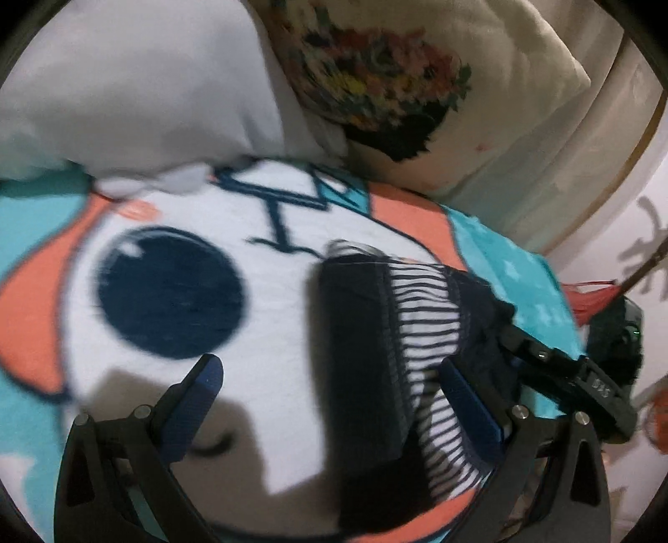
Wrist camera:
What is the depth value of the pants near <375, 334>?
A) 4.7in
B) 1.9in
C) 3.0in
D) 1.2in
A)
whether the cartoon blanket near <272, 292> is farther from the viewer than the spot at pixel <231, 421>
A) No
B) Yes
B)
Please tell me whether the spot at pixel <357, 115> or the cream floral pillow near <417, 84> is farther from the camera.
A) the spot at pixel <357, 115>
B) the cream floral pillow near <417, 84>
A)
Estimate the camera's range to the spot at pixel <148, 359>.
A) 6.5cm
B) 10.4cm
B)
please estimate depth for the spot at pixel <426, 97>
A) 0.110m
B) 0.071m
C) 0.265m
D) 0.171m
D)
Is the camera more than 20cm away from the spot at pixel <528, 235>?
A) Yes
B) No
A)
